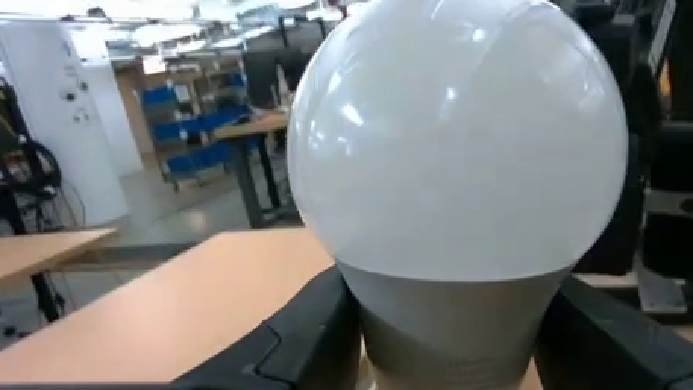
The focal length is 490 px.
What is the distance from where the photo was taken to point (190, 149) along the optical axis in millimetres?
5822

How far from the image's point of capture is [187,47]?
550.9cm

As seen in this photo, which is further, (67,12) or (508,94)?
(67,12)

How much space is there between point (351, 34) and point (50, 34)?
16.892 feet

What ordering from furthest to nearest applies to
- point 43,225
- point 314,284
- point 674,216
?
point 43,225 → point 674,216 → point 314,284

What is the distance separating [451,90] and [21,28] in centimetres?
502.3

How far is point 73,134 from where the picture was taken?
4517mm

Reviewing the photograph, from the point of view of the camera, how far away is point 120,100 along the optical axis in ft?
17.545

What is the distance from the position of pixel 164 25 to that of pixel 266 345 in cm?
591.8

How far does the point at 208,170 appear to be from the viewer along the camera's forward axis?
5805 mm

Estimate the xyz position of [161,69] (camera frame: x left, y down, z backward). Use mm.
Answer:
(2004, -1379, -5616)

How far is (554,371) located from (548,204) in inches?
1.42

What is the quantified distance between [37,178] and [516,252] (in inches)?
98.89

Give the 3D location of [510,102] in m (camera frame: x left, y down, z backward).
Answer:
(-0.023, -0.013, -0.067)

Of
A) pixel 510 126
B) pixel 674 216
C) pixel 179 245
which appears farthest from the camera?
pixel 179 245

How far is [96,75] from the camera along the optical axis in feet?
16.656

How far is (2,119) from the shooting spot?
2.174 meters

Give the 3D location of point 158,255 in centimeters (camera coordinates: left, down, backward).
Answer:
(132.6, 43.3, -365.6)

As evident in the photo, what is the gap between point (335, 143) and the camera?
0.242 feet

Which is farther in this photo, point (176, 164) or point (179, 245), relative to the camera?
point (176, 164)

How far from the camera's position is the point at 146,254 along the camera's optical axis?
3724 millimetres

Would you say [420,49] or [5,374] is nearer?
[420,49]
